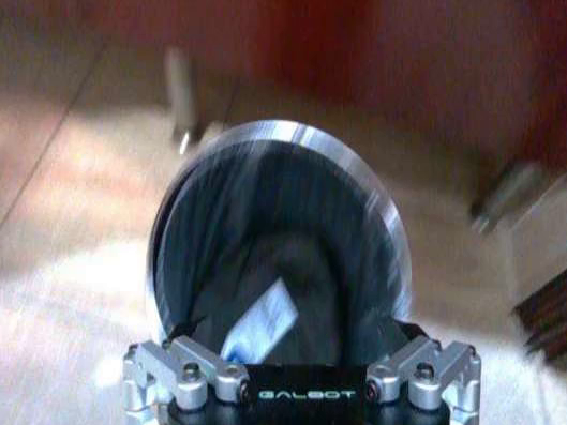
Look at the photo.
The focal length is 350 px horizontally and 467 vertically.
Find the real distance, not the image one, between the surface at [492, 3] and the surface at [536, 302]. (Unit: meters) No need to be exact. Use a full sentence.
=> The distance of the surface at [492, 3] from the surface at [536, 302] is about 0.39 m.
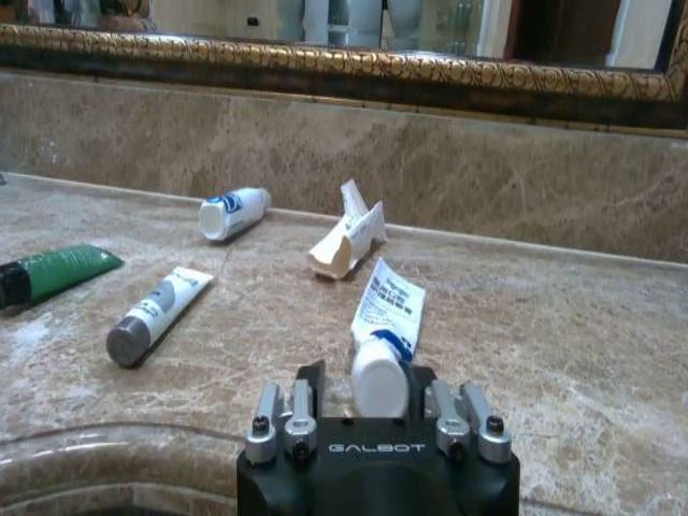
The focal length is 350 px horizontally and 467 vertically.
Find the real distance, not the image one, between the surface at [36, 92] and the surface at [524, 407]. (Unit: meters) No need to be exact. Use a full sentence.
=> The distance of the surface at [36, 92] from the surface at [524, 407] is about 0.75 m.
